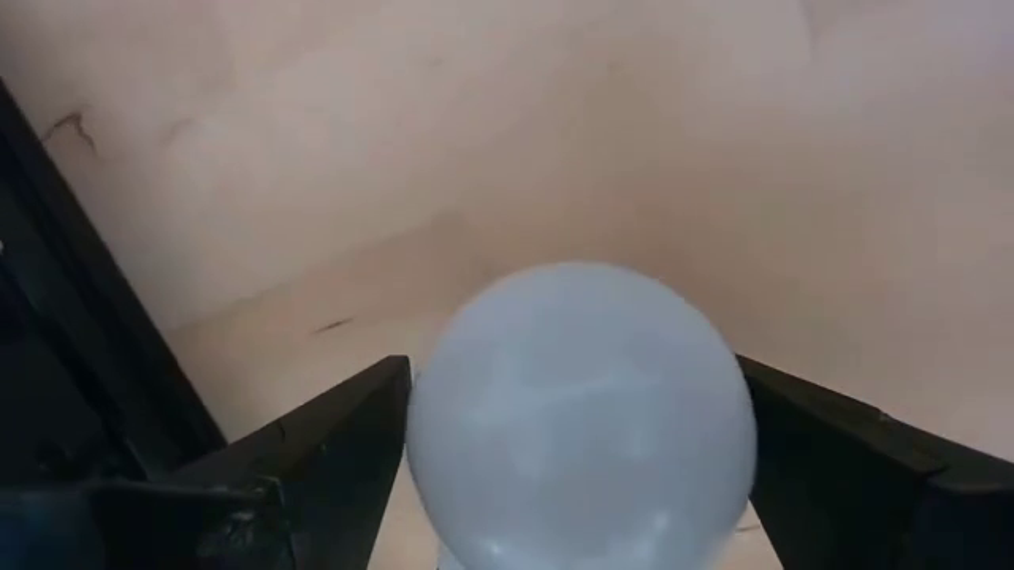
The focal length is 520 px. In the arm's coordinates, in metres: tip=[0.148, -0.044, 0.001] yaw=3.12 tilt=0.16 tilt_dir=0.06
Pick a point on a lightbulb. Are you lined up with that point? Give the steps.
Lightbulb: at (582, 433)
Going straight down, the gripper lands at: (558, 379)
Error right in the picture: about 0.006 m
Error up in the picture: about 0.011 m (as if seen from straight overhead; perspective puts the point's pixel below the landing spot)
Picture right, in the arm's axes = (cos(yaw), sin(yaw)) = (cos(3.12), sin(3.12)) = (-1.000, 0.022)
Picture up, in the arm's axes = (-sin(yaw), cos(yaw)) = (-0.022, -1.000)
Move = error right * picture right + error up * picture up = 0.006 * (-1.000, 0.022) + 0.011 * (-0.022, -1.000) = (-0.006, -0.011) m
Target = tip + move = (0.148, -0.044) + (-0.006, -0.011) = (0.142, -0.055) m
Length of the move = sqrt((-0.006)^2 + (-0.011)^2) = 0.013 m
Lined up (within 0.02 m)? 0.013 < 0.02, so yes
